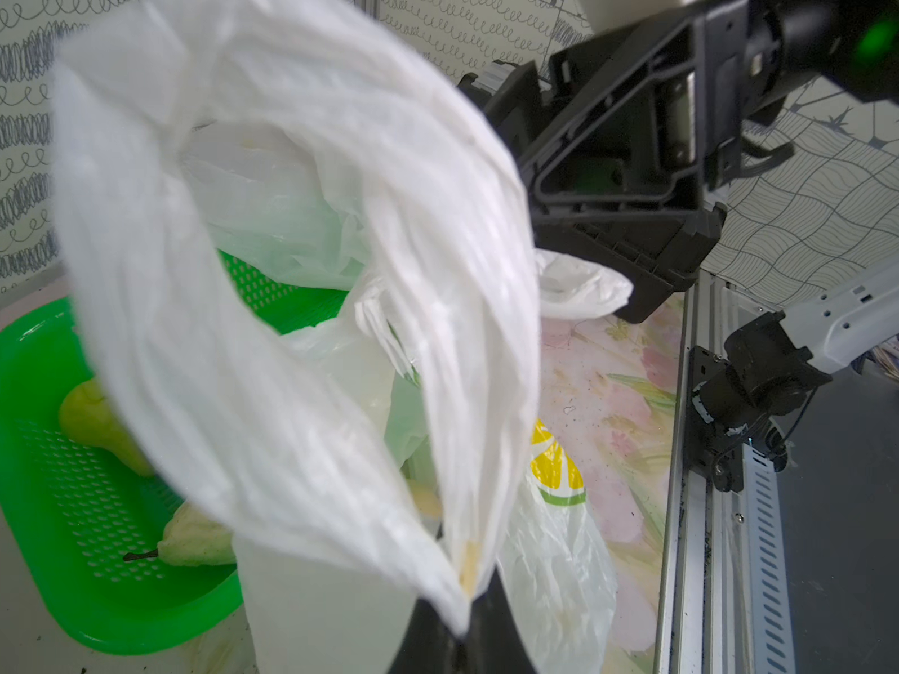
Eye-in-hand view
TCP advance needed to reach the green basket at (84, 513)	11 centimetres
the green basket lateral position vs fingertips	26 centimetres left
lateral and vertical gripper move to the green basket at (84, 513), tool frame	26 centimetres left / 13 centimetres down
